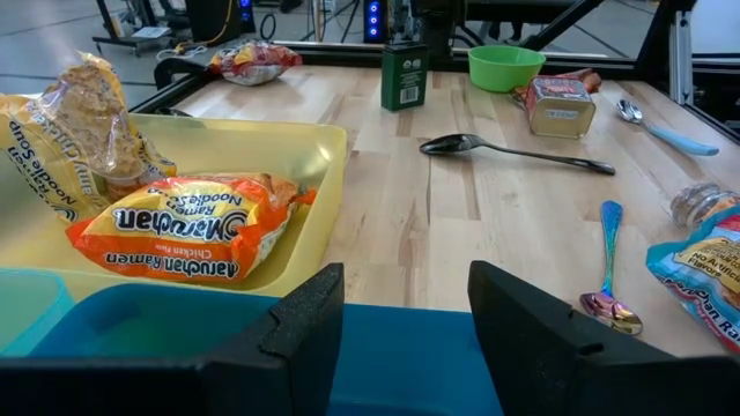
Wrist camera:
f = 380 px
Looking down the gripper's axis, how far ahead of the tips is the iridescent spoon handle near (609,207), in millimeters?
221
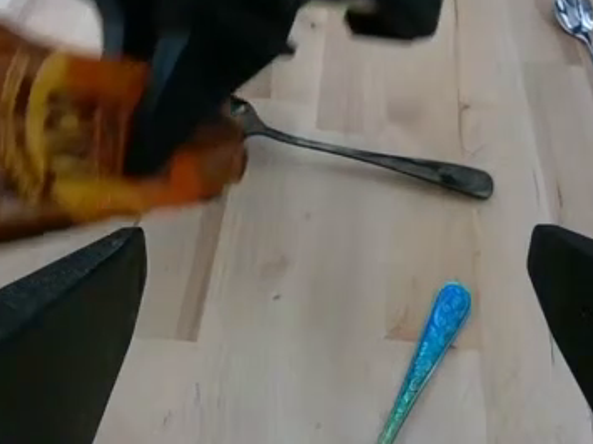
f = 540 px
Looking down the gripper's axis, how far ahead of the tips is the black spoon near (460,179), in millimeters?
184
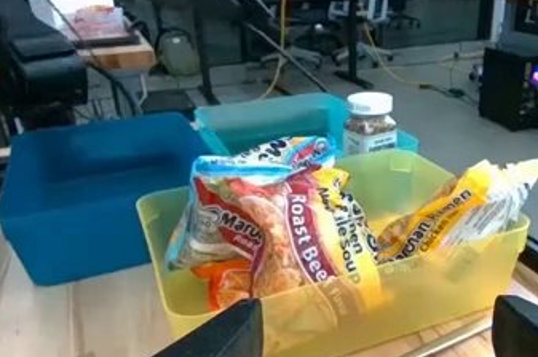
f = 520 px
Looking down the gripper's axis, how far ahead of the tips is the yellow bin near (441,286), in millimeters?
219
